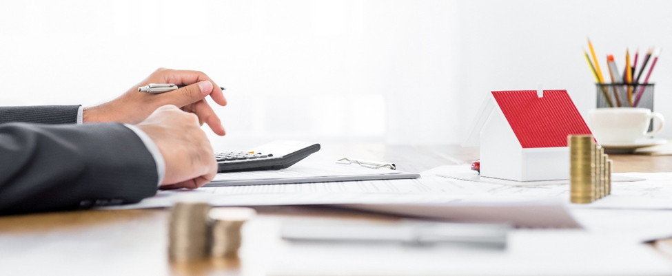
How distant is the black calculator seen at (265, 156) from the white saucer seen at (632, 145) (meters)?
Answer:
Approx. 0.635m.
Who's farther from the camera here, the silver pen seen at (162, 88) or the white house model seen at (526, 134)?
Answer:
The silver pen.
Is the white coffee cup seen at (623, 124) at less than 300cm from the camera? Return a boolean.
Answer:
True
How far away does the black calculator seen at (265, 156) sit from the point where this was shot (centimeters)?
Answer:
Approx. 129.1cm.
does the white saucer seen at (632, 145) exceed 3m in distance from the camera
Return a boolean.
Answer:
False
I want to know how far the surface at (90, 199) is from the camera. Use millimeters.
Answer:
Approx. 948mm.
